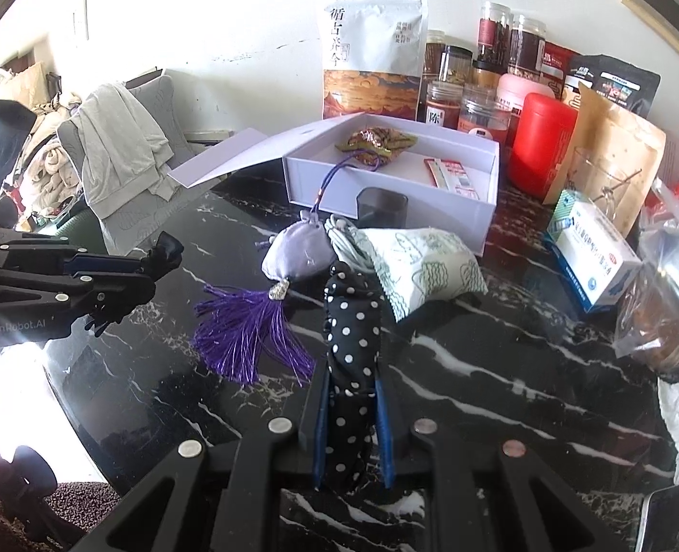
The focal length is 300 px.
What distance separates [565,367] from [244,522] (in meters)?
0.248

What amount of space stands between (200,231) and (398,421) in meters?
0.310

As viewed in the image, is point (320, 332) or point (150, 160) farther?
point (150, 160)

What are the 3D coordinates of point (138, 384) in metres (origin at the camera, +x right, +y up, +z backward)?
(-0.158, -0.082, -0.180)

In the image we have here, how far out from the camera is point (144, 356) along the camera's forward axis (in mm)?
199

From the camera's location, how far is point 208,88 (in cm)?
79.6

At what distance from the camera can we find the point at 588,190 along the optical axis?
0.246 m

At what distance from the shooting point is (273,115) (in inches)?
30.57

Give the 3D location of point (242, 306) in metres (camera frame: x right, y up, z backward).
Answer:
(-0.079, -0.024, -0.229)

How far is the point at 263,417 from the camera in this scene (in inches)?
6.67

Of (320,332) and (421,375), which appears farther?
(320,332)

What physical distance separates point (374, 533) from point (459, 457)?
11.5cm

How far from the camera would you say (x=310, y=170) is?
301 mm

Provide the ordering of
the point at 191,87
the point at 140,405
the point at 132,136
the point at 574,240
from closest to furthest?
the point at 140,405 → the point at 574,240 → the point at 132,136 → the point at 191,87

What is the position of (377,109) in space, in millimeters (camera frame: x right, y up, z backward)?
(61, 278, -435)

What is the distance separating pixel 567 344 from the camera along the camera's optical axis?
0.640 feet

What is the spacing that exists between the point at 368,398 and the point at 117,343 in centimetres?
23.5

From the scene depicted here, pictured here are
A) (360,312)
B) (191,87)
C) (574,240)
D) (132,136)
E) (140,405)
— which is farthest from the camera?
(191,87)

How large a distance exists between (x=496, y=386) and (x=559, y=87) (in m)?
0.568

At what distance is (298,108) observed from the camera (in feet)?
2.391

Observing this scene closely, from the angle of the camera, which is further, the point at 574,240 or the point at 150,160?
the point at 150,160

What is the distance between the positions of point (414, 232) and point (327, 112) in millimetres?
412

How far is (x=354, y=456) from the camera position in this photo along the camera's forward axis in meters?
0.093
